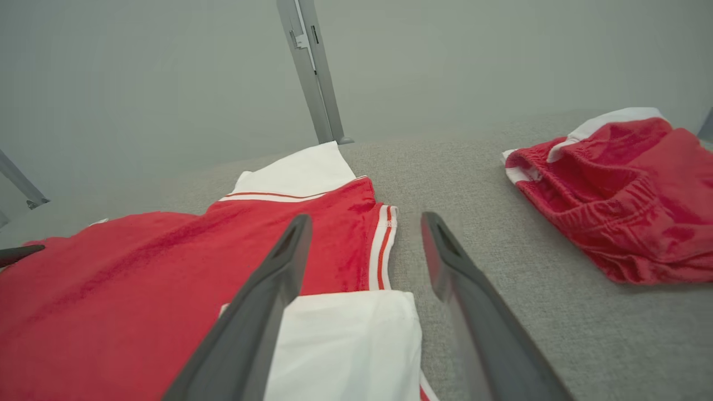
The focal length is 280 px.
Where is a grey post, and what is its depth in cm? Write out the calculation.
Location: (312, 72)
Edges: (298, 76), (328, 67)
Span in the image = sqrt((328 - 298)**2 + (76 - 67)**2) = 31 px
Actual span ~ 7.3 cm
Depth = focal length * actual span / span in the image = 280 * 7.3 / 31 = 65.9 cm
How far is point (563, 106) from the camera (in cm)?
64.7
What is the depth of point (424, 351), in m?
0.151
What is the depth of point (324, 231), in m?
0.227
